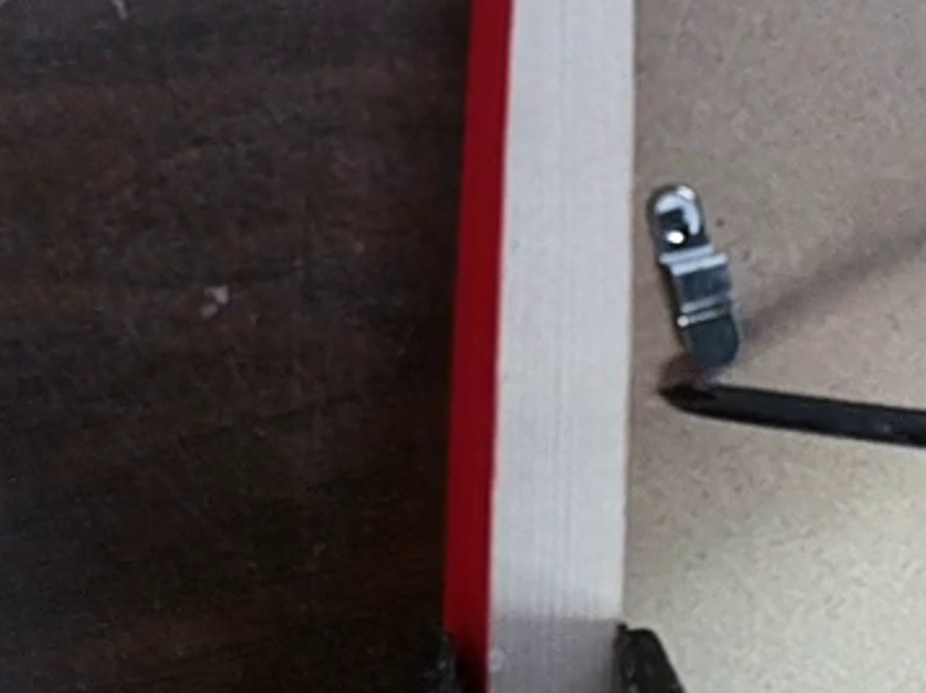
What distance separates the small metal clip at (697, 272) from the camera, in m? 0.110 meters.
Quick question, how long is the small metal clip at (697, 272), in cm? 2.4 centimeters end to end.
